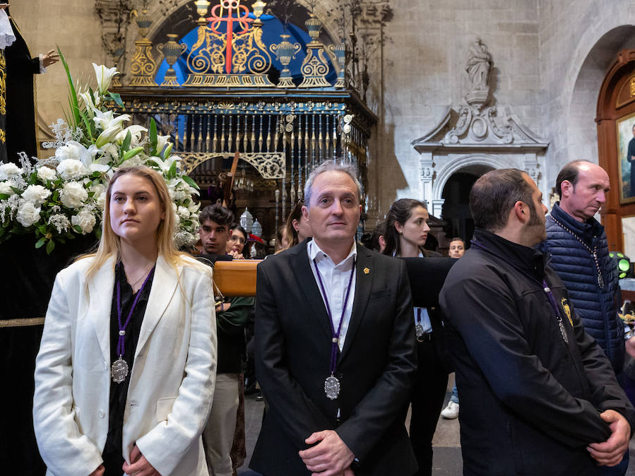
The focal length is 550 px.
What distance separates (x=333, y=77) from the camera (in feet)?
38.0

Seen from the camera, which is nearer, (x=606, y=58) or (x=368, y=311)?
(x=368, y=311)

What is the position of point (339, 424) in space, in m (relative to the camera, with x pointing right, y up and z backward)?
(0.07, -0.61, -1.85)

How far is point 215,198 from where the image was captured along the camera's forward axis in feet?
24.1

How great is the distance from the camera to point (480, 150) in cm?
1089

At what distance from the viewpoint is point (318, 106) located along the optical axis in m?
8.80

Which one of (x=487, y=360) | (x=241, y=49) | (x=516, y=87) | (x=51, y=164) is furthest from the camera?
(x=516, y=87)

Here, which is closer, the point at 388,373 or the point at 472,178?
the point at 388,373

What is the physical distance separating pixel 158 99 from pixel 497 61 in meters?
6.77

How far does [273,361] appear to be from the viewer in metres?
1.89

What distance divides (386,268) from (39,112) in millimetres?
11340

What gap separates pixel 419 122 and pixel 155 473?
10.0 metres

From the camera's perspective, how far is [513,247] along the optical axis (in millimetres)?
1917

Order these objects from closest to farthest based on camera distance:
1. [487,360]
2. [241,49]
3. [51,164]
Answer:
[487,360], [51,164], [241,49]

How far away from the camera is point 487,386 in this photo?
185 centimetres

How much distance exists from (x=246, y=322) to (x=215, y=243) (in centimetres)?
53

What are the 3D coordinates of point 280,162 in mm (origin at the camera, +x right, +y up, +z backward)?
(-595, 1189, -8675)

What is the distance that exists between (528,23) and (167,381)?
11.6 metres

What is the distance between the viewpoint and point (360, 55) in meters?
11.0

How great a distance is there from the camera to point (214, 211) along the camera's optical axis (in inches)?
130

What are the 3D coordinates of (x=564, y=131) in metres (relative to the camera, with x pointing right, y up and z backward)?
(4.45, 1.94, -10.15)

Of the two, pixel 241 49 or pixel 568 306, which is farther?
pixel 241 49

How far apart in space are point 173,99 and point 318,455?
25.5 ft
